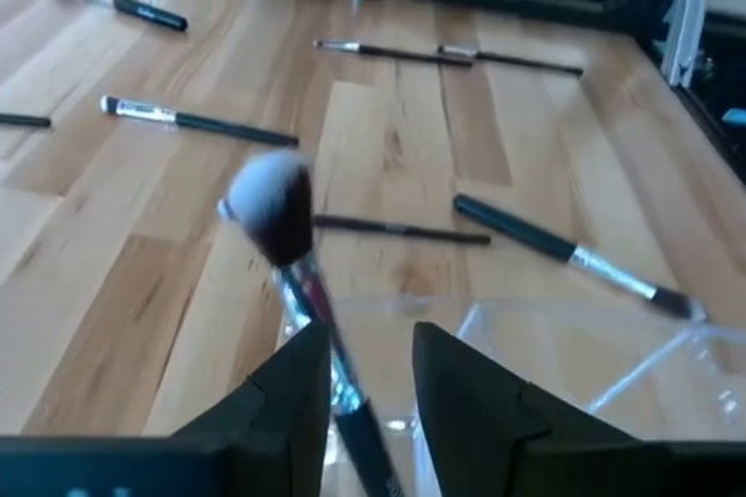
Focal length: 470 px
> How far laterally do the gripper fingers have to travel to be aligned with the brush at pixel 676,304? I need it in mm.
For the fingers to line up with the brush at pixel 676,304, the hand should shift 174 millimetres to the right.
> Given the gripper's current pointing direction, how far ahead of the fingertips is the brush at pixel 676,304? I need it in mm.
Moving straight along its axis, the tool tip reaches the level of the brush at pixel 676,304 after 135 millimetres.
